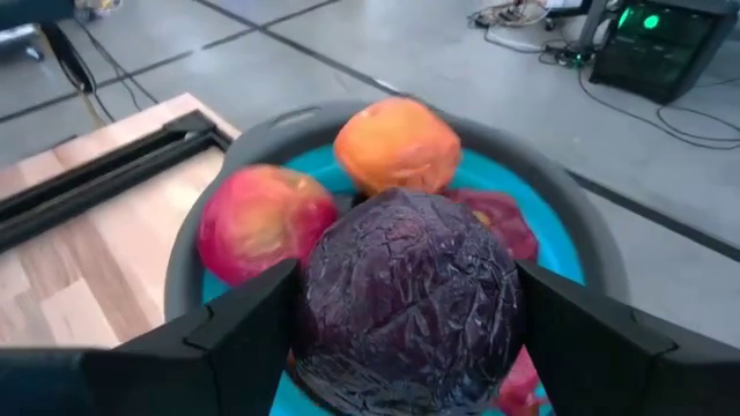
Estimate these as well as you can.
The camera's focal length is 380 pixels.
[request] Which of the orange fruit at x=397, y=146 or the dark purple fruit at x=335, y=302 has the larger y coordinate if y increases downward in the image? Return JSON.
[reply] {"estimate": "the dark purple fruit"}
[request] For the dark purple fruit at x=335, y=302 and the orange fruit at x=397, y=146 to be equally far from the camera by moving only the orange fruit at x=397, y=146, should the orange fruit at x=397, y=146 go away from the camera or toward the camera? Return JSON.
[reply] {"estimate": "toward the camera"}
